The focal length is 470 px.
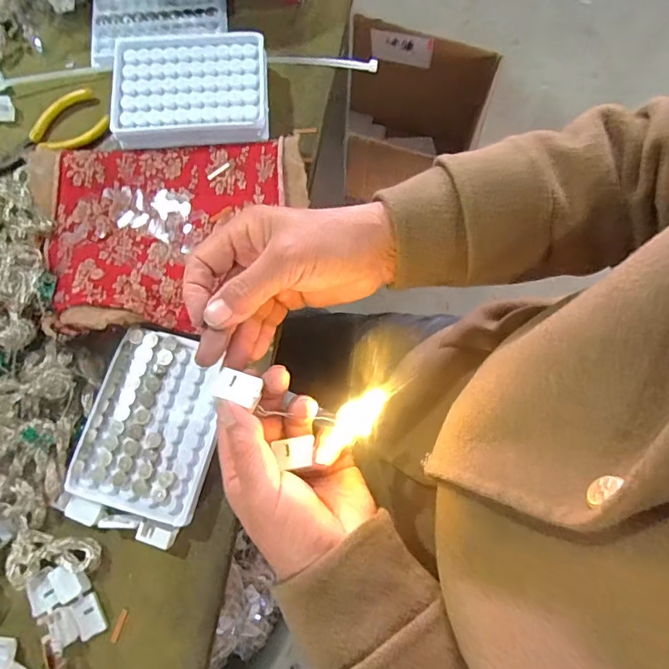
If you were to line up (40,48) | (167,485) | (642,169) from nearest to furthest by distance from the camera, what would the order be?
(642,169), (167,485), (40,48)

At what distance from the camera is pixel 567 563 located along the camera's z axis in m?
0.20

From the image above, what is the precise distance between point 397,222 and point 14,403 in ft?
0.98

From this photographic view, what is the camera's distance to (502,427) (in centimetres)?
22.8

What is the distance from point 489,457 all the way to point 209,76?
1.242ft

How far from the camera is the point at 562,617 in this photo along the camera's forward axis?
19.3 cm

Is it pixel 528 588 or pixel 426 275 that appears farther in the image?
pixel 426 275

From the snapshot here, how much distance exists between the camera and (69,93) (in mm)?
432

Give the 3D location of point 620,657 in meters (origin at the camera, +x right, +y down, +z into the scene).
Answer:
(0.104, 0.118, 0.171)

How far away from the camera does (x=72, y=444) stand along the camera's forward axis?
14.06 inches

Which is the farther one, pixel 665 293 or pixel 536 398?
pixel 536 398

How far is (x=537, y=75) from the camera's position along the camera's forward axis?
127.2 cm

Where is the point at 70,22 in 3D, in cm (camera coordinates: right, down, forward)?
(-25.6, -30.3, 45.8)

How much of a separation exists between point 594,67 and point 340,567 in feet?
4.98

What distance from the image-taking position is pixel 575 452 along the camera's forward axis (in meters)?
0.20

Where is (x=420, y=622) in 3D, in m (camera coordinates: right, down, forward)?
(0.044, 0.148, 0.242)

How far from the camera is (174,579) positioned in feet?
1.14

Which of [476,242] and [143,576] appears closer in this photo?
[476,242]

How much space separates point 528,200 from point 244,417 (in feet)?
0.68

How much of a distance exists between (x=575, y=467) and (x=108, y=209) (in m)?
0.39

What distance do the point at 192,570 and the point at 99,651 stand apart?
0.08 meters

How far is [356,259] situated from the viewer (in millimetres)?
277

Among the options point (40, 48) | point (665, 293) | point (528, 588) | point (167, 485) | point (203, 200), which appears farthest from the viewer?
point (40, 48)
